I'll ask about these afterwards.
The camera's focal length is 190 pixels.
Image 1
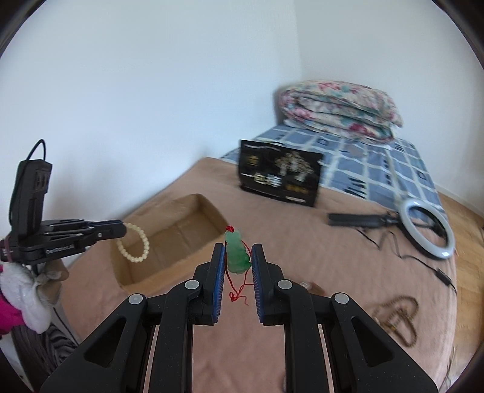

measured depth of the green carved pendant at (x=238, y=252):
12.0 centimeters.
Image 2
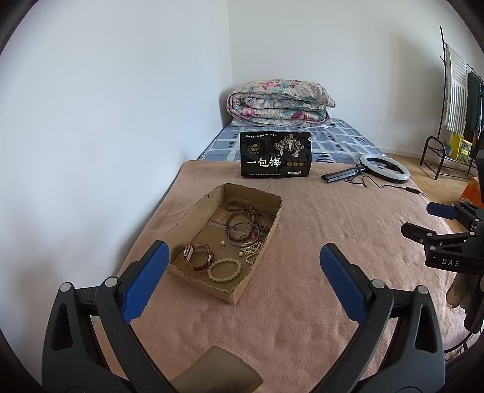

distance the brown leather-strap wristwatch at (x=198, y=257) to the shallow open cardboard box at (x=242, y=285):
12.4 centimeters.
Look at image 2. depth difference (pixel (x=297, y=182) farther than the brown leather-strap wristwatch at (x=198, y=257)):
22.5 centimeters.
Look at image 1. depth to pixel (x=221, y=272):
8.8 centimeters.
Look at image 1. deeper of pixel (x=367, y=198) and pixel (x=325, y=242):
Pixel (x=367, y=198).
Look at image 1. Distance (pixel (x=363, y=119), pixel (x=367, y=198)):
58.3 centimeters.
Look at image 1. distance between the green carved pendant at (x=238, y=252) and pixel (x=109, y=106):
52.3 centimeters.
